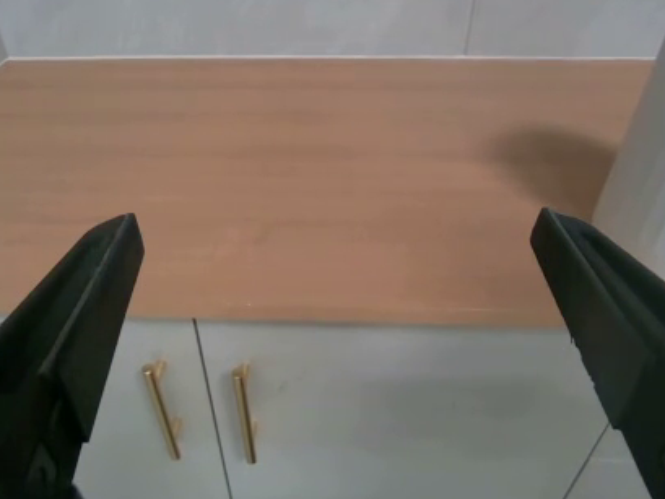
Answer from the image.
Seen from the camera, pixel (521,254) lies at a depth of 19 inches.
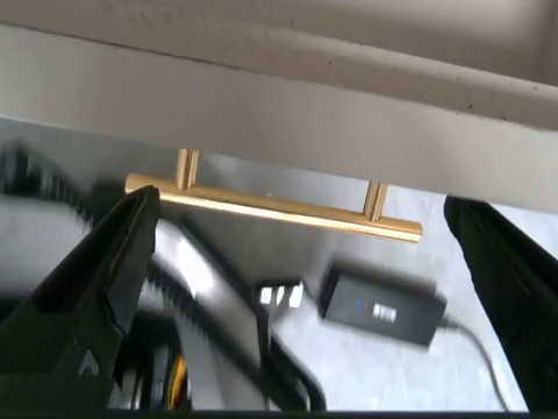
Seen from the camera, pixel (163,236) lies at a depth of 16 inches.
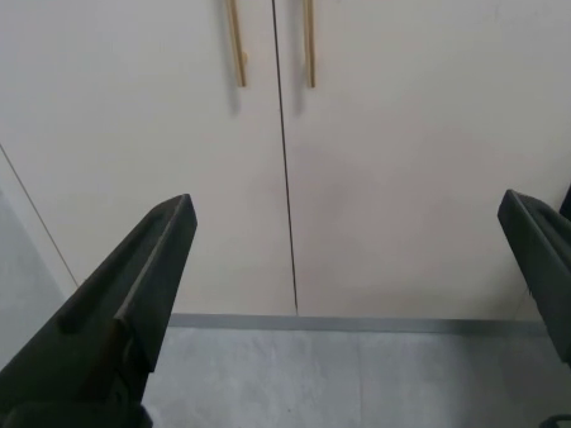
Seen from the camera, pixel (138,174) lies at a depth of 25 inches.
